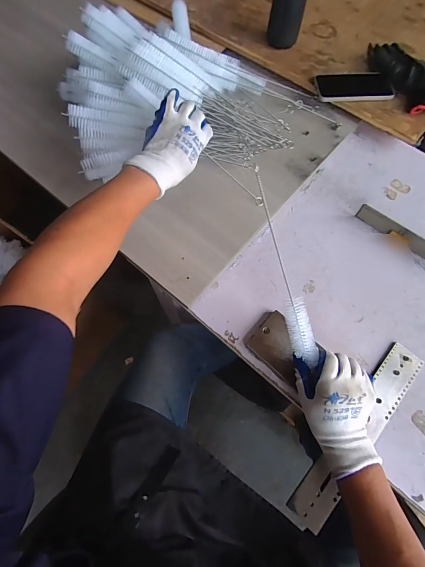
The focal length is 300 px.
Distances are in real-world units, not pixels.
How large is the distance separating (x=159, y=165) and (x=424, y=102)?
58.1 centimetres

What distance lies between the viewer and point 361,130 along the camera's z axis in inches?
26.49

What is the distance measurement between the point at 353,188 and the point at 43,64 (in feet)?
2.67

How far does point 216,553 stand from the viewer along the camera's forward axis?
17.69 inches

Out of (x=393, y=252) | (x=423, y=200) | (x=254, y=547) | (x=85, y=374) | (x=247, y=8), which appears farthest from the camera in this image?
(x=85, y=374)

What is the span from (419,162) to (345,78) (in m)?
0.25

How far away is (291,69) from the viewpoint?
2.260 ft

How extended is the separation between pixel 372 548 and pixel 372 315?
31.5 centimetres

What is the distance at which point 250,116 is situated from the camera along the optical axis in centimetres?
61.5

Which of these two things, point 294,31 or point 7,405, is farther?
point 294,31

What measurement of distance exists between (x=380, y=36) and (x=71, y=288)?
951mm

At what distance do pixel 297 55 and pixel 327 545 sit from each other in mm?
962

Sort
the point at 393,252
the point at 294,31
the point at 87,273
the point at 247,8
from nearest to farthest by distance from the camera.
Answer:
1. the point at 87,273
2. the point at 393,252
3. the point at 294,31
4. the point at 247,8

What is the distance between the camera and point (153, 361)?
1.854 feet

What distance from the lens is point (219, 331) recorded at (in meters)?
0.50

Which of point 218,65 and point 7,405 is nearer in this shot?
point 7,405

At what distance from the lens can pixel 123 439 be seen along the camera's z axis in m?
0.49

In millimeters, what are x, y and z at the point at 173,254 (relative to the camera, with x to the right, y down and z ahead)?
(-69, -50, 533)

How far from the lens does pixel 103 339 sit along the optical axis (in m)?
1.09

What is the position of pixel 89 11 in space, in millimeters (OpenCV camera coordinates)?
(-220, -488, 541)

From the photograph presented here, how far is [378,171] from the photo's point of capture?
0.64 metres

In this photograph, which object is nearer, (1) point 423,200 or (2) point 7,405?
(2) point 7,405

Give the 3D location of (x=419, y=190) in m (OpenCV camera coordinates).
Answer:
(0.426, -0.192, 0.621)
